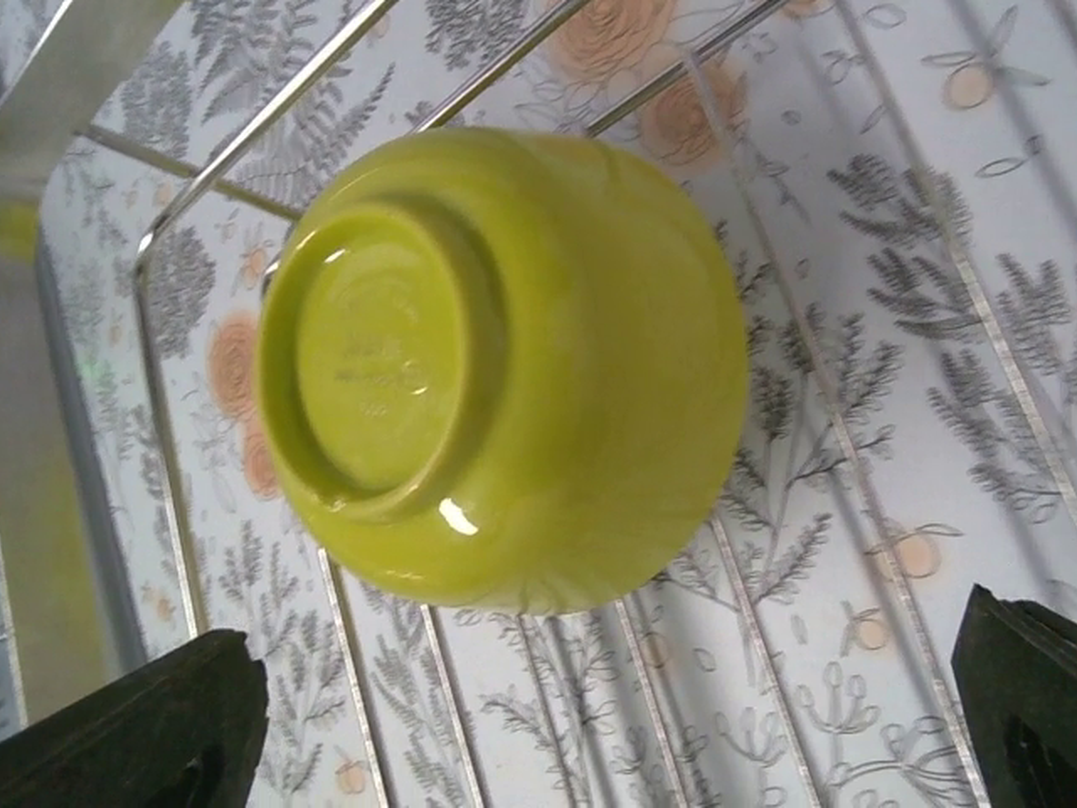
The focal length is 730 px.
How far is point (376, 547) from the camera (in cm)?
13.4
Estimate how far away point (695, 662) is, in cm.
18.2
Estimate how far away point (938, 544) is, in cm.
15.2
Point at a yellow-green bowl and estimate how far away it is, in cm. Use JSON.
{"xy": [504, 377], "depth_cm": 11.6}
